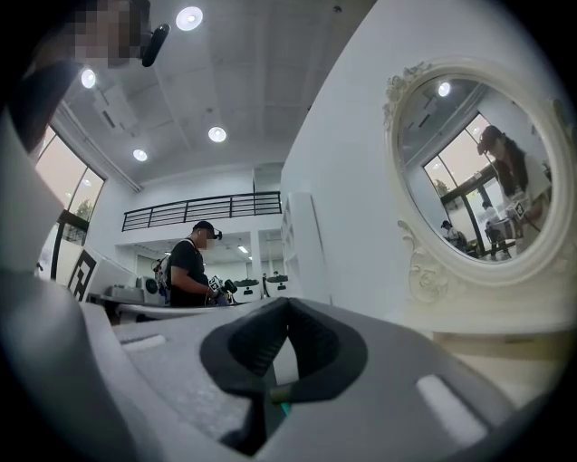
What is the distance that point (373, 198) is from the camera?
0.61 meters

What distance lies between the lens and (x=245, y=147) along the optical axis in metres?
4.25

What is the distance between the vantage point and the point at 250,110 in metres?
3.36

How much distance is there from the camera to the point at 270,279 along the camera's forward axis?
102.10 inches

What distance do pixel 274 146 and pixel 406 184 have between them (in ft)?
16.41

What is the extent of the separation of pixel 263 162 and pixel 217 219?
2339mm

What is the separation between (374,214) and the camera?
2.016 feet

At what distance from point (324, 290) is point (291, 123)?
5.10 meters

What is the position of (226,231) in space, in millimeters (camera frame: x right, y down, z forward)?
(-1606, 12, 3378)

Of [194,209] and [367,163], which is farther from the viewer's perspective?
[194,209]

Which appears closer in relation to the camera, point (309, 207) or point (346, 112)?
point (346, 112)

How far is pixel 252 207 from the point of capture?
3.83 m

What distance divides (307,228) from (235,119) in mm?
4624

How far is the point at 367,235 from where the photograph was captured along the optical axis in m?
0.68

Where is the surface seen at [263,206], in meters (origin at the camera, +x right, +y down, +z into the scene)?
(-0.735, -0.722, 3.872)

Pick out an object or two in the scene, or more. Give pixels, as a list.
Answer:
- mirror (478, 171)

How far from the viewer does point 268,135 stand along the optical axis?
425.1cm

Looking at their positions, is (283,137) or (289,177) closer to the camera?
(289,177)
